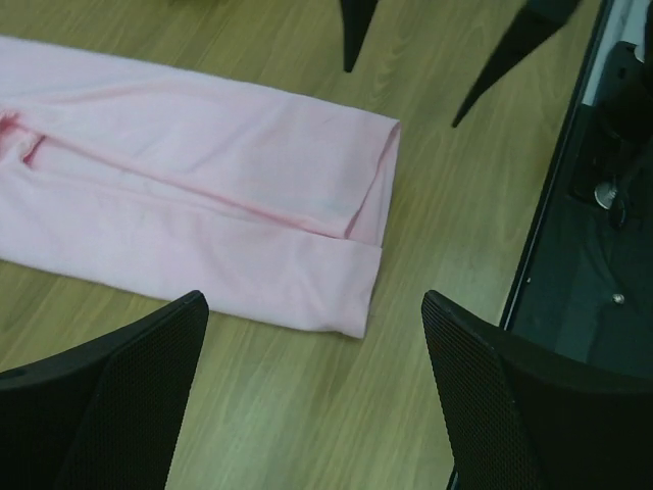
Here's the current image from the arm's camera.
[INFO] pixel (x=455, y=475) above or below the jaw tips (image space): Below.
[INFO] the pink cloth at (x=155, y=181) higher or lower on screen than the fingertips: Higher.
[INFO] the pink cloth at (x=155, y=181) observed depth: 38.9 centimeters.
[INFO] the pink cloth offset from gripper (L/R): Left 16.3 centimeters.
